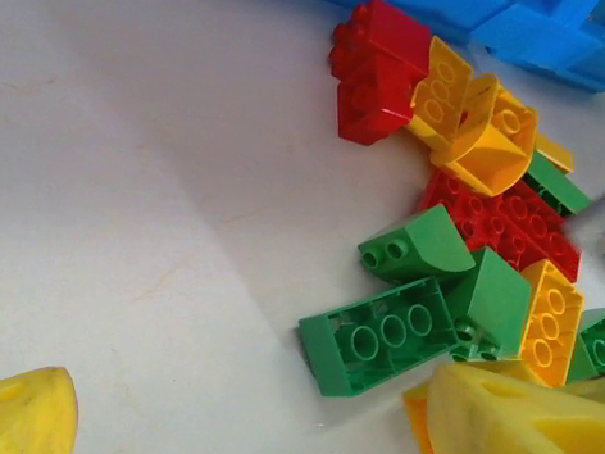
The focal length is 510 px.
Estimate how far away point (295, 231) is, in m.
0.223
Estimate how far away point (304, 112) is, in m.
0.248
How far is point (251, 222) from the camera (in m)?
0.214
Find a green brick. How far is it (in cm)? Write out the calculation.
Pixel: (363, 343)
Edge pixels: (365, 299), (391, 377)
Apparent size = √((391 − 365)² + (377 − 299)²) = 82 px
Physical size ≈ 3.1 cm
Depth = focal length × physical size / apparent size = 510 × 3.1 / 82 = 19.3 cm
